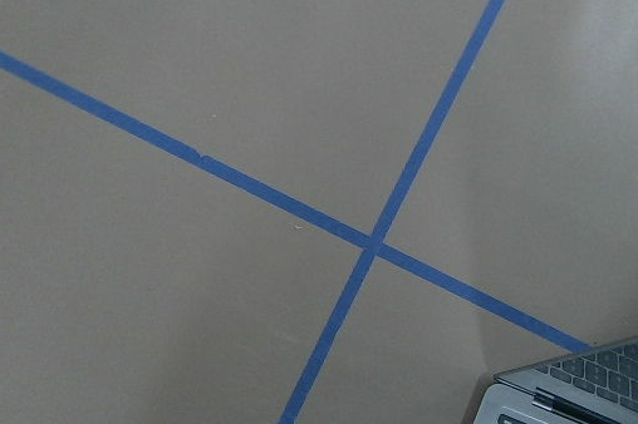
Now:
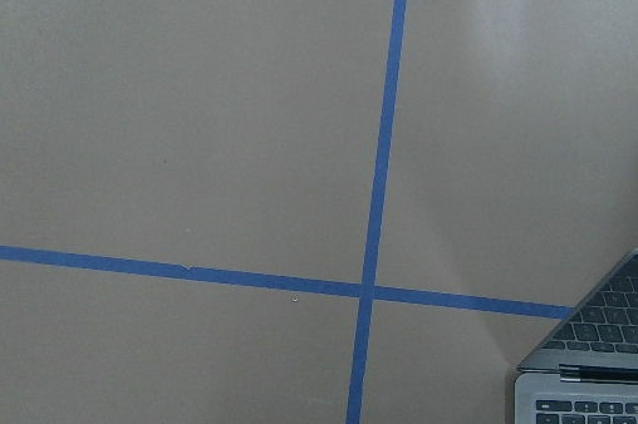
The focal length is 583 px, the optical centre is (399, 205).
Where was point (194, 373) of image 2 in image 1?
[170, 263]
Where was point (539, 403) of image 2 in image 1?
[502, 417]
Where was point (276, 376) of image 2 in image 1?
[252, 297]
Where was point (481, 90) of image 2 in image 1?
[564, 83]
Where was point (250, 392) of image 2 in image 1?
[221, 302]
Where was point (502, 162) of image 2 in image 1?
[558, 165]
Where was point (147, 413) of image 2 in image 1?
[110, 285]
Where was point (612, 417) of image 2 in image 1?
out of view
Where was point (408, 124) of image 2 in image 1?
[477, 90]
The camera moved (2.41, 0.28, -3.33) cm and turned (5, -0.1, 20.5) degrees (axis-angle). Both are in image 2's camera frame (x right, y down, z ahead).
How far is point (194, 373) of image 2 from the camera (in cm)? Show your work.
Same point in image 1: (170, 263)
Lens distortion: small
Without the rotation = (170, 263) rotated by (-5, 0.1, -20.5) degrees = (211, 392)
Parallax in y = 392 - 373 = 19 px
Pixels from centre = 392 - 205 = 187 px
Depth = (focal length * move down - pixels from centre * move ahead) / parallax = (583 * 0.28 - 187 * (-3.33)) / 19 = (163.24 - (-622.71)) / 19 = 785.95 / 19 = 41.4 cm
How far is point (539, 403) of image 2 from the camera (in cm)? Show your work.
Same point in image 1: (502, 417)
Lens distortion: small
Without the rotation = (502, 417) rotated by (-5, 0.1, -20.5) degrees = (586, 423)
Parallax in x = 586 - 539 = 47 px
Pixels from centre = 586 - 399 = 187 px
Depth = (focal length * move right - pixels from centre * move ahead) / parallax = (583 * 2.41 - 187 * (-3.33)) / 47 = (1405.03 - (-622.71)) / 47 = 2027.74 / 47 = 43.1 cm
